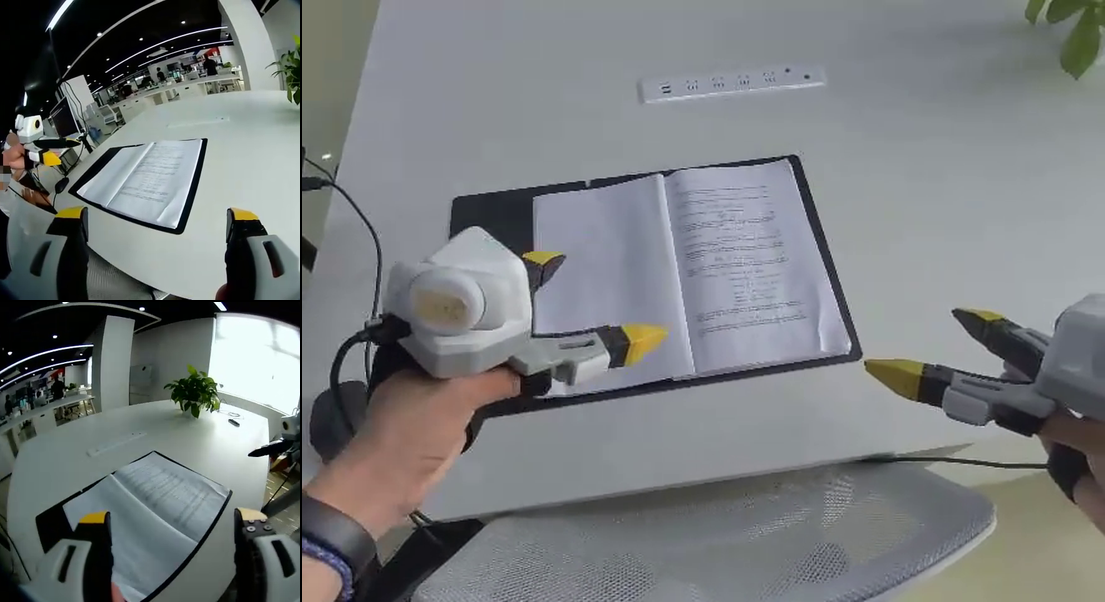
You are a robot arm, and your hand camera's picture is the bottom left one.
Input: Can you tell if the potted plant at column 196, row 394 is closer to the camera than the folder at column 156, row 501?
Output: no
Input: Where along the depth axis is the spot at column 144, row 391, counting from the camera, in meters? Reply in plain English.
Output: From the viewpoint of this photo, the spot at column 144, row 391 is 3.237 m away.
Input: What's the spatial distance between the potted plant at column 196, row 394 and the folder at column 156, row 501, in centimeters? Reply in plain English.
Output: The actual distance between the potted plant at column 196, row 394 and the folder at column 156, row 501 is close to 70.9 cm.
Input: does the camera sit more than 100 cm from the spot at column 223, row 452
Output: no
